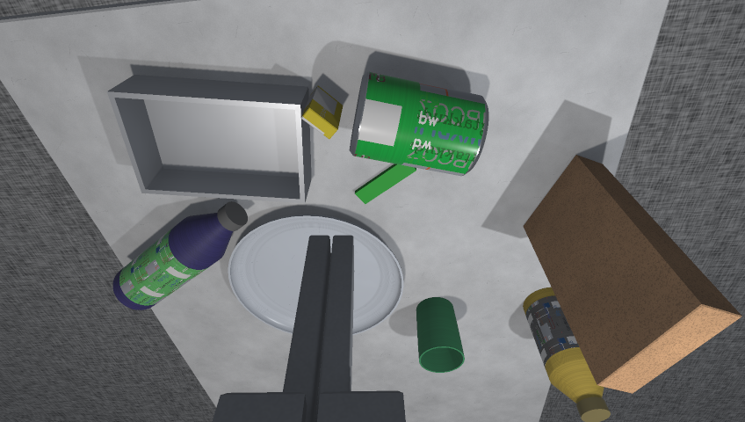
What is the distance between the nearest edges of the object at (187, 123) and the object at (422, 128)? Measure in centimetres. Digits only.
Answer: 4.3
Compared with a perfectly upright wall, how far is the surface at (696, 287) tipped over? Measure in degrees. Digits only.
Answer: 0
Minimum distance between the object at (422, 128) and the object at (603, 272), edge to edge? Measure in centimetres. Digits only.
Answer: 12.0
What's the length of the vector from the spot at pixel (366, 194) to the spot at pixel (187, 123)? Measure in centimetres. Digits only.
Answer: 19.7
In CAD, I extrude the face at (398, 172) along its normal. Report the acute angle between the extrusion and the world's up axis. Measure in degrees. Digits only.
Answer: 0
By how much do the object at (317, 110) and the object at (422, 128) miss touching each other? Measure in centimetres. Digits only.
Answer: 1.3
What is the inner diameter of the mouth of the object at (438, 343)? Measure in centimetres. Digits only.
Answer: 5.3
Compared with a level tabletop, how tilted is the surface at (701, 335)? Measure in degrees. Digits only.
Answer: 0
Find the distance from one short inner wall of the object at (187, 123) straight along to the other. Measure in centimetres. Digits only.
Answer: 15.4
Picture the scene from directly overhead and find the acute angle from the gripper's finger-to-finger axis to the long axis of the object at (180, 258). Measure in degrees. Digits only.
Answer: 39
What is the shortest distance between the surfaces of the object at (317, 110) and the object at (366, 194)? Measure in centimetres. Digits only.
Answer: 8.1
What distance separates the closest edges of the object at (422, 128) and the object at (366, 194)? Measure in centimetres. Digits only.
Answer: 2.2
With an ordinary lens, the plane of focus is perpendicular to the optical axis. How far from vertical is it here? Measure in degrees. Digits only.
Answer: 54
